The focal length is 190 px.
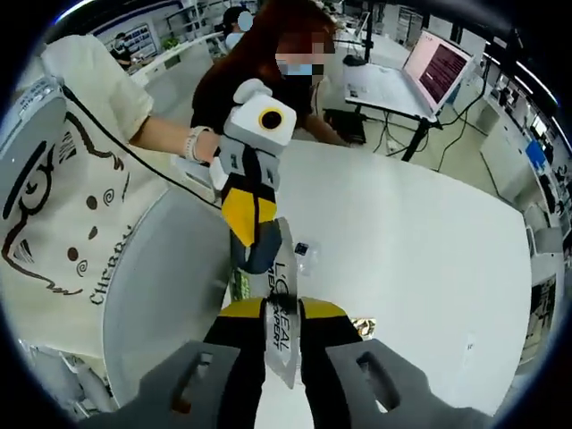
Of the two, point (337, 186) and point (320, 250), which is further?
point (337, 186)

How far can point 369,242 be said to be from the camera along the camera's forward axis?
34.2 centimetres

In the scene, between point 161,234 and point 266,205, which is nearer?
point 266,205

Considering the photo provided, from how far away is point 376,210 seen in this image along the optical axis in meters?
0.372

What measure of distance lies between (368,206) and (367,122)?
1626 millimetres

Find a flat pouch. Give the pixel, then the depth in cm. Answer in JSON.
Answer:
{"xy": [279, 344], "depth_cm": 10.9}

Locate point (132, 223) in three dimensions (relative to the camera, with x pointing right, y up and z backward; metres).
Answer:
(-0.216, -0.013, -0.208)

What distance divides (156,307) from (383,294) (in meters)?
0.403

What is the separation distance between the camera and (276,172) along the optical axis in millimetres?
225

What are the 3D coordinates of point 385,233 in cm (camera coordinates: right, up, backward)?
(21.0, -3.9, -34.7)

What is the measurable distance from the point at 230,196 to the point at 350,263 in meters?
0.262

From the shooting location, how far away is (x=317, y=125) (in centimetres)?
63.0

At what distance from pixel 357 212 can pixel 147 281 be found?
407 mm

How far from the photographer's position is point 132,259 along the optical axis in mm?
201

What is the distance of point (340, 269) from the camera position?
32.3cm

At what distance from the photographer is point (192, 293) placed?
0.990 feet

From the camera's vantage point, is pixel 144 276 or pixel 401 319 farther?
pixel 401 319

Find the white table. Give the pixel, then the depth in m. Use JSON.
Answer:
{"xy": [429, 250], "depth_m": 0.320}

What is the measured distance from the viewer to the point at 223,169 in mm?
170
